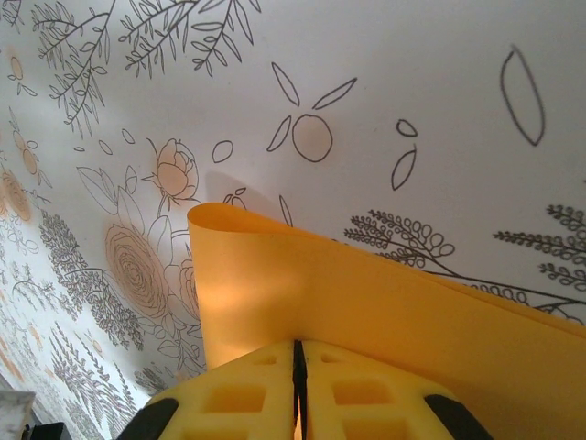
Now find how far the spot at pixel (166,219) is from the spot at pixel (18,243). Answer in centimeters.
16.7
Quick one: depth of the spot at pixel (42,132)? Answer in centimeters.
14.0
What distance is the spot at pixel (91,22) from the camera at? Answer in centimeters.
9.7
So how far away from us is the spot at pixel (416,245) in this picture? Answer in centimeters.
6.4
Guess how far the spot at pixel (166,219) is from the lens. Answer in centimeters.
11.0
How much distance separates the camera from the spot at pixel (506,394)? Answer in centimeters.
6.4
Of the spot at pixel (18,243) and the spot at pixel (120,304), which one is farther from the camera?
spot at pixel (18,243)
